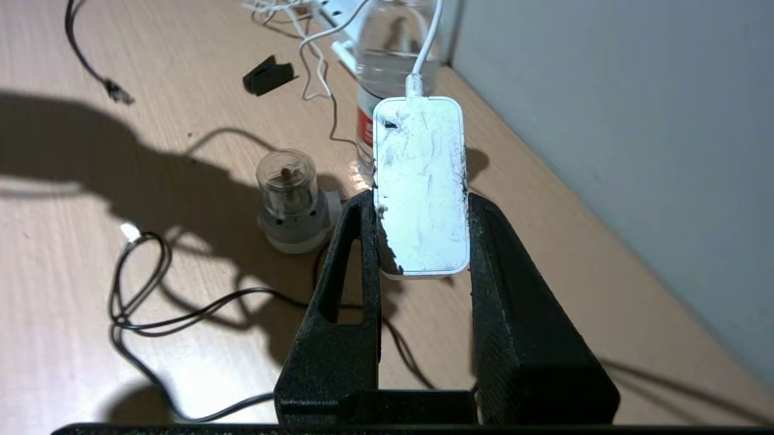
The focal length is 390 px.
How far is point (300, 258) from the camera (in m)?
0.36
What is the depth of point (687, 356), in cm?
34.0
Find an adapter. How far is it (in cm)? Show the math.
Pixel: (421, 186)
Edges: (374, 178), (466, 173)
Apparent size = √((466 − 374)² + (178 − 173)²) = 92 px
Physical size ≈ 2.6 cm
Distance from the camera = focal length × physical size ÷ apparent size = 390 × 2.6 ÷ 92 = 11.0 cm
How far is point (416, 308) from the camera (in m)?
0.34
